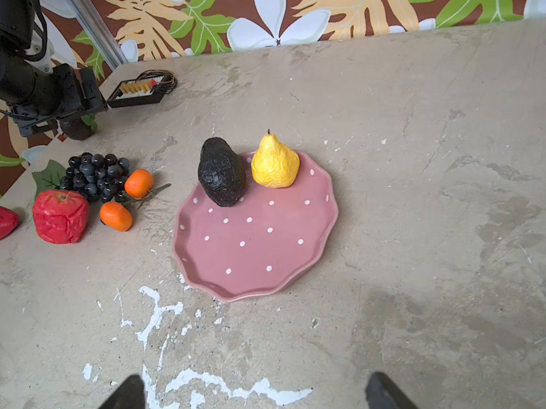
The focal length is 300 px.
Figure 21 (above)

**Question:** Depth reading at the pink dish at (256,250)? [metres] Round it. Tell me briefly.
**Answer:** Roughly 0.34 m.

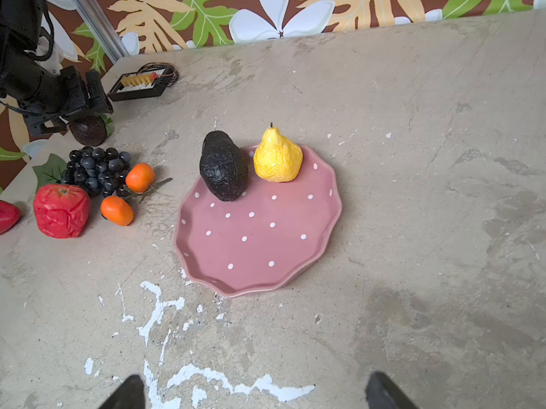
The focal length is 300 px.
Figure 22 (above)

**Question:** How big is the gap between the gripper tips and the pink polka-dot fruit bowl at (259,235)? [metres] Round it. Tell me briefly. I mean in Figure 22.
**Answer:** Around 0.25 m, I'd say.

